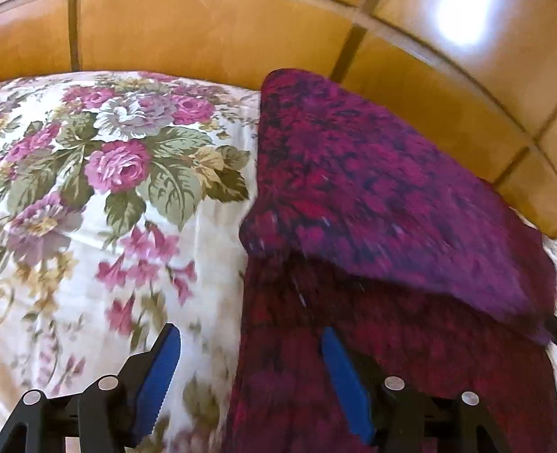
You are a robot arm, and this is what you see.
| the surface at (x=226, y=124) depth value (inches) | 9 |
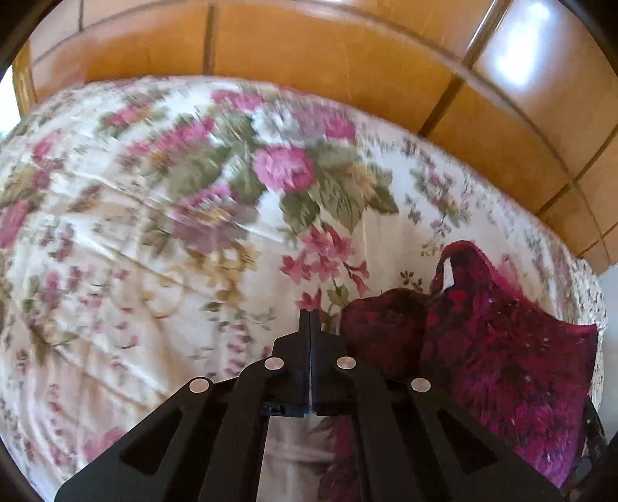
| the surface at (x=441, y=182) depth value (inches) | 9 |
